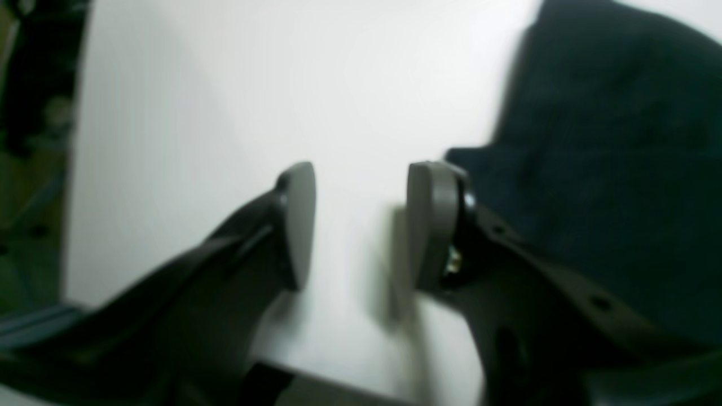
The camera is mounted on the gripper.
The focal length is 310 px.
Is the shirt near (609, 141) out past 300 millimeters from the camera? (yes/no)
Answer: No
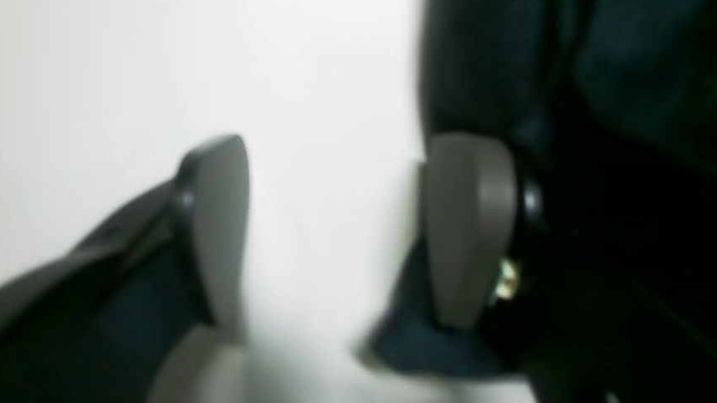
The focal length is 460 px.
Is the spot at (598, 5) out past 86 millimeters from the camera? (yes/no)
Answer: Yes
